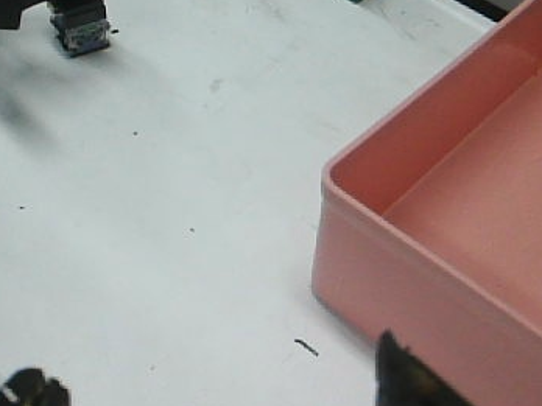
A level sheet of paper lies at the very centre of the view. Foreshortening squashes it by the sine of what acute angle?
51°
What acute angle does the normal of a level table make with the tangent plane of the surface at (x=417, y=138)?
4°
